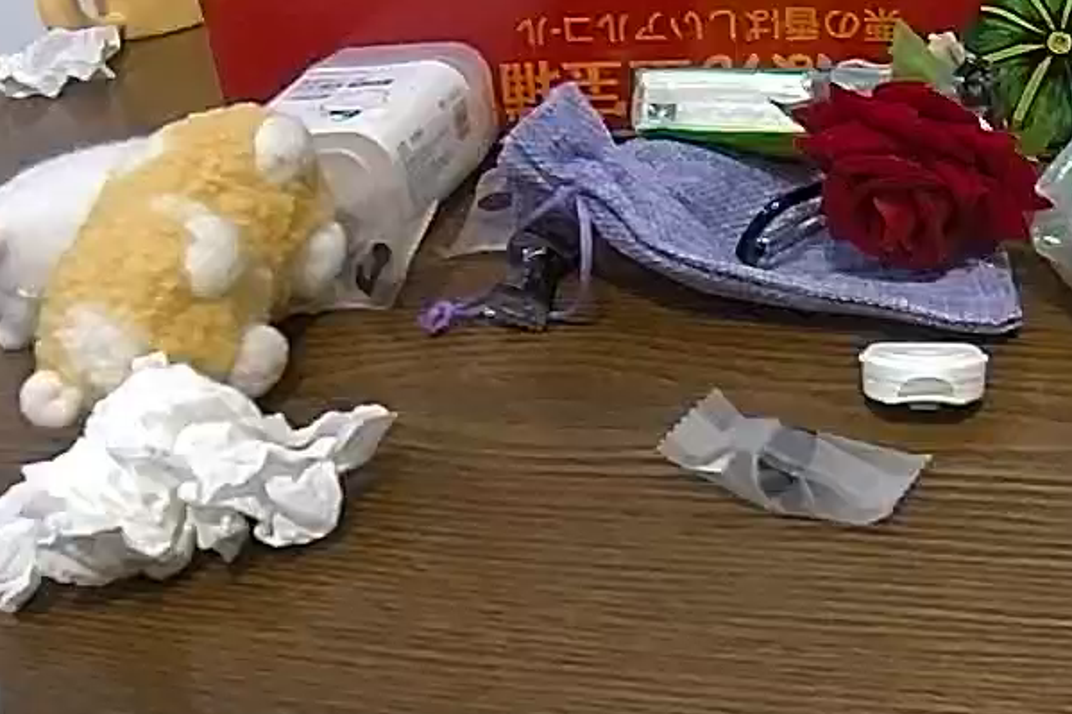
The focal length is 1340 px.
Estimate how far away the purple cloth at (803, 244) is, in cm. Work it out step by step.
Actual span ~ 13.6 cm
Endpoints: (503, 142), (1020, 318)
Span in the image = sqrt((1020 - 503)**2 + (318 - 142)**2) = 546 px
Distance = focal length * actual span / span in the image = 1340 * 13.6 / 546 = 33.4 cm
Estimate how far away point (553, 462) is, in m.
0.29
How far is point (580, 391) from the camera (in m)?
0.31
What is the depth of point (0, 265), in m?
0.33
